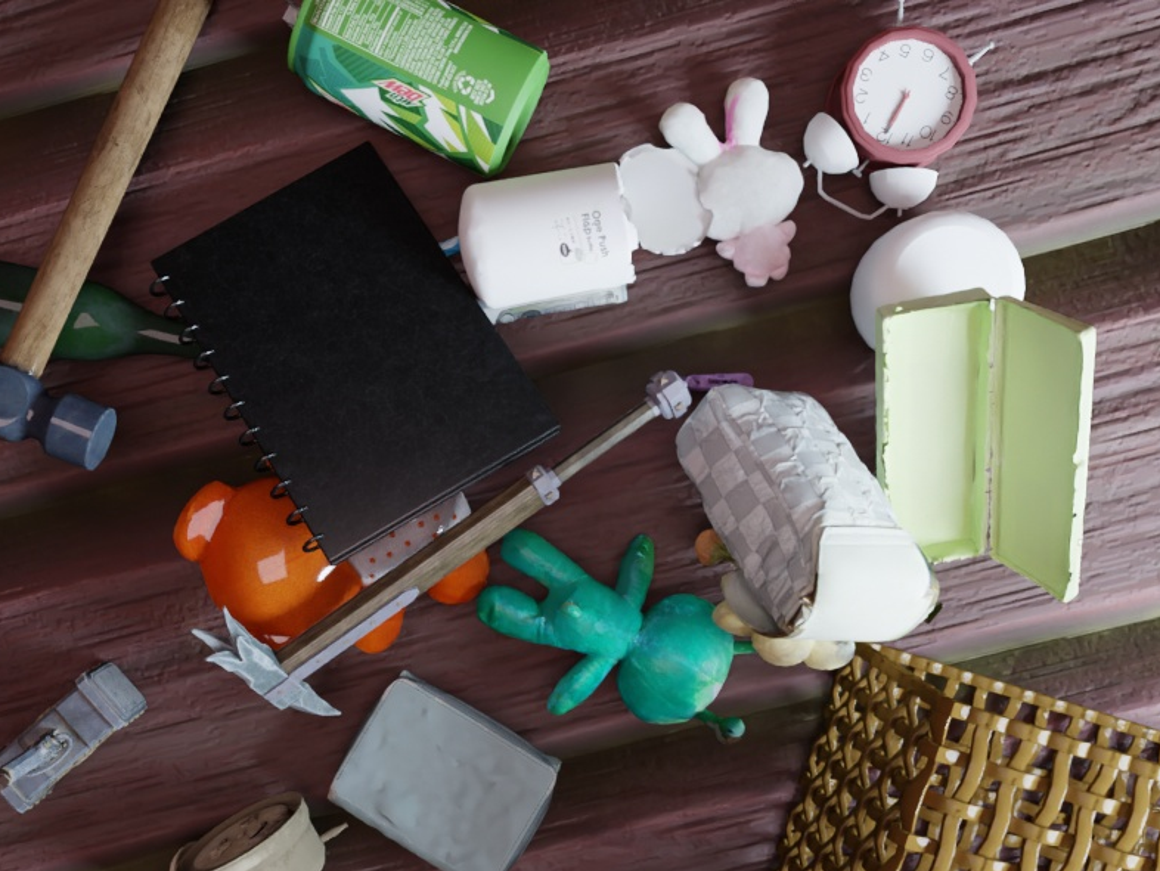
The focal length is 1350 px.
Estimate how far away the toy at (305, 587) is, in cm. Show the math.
Edge pixels: (172, 538), (490, 568)
Physical size parallel to the image plane ≈ 20.3 cm
Apparent size = √((490 - 172)² + (568 - 538)²) = 319 px
Distance = focal length × physical size / apparent size = 1350 × 20.3 / 319 = 85.9 cm
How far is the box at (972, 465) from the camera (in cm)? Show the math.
Edge pixels: (880, 310), (1072, 599)
Physical size parallel to the image plane ≈ 20.8 cm
Apparent size = √((1072 - 880)² + (599 - 310)²) = 347 px
Distance = focal length × physical size / apparent size = 1350 × 20.8 / 347 = 80.9 cm
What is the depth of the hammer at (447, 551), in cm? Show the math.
Edge pixels: (215, 664), (693, 400)
Physical size parallel to the image plane ≈ 32.9 cm
Apparent size = √((693 - 215)² + (664 - 400)²) = 546 px
Distance = focal length × physical size / apparent size = 1350 × 32.9 / 546 = 81.3 cm
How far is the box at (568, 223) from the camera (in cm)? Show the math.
Edge pixels: (463, 268), (706, 212)
Physical size parallel to the image plane ≈ 15.3 cm
Apparent size = √((706 - 463)² + (268 - 212)²) = 249 px
Distance = focal length × physical size / apparent size = 1350 × 15.3 / 249 = 83.0 cm
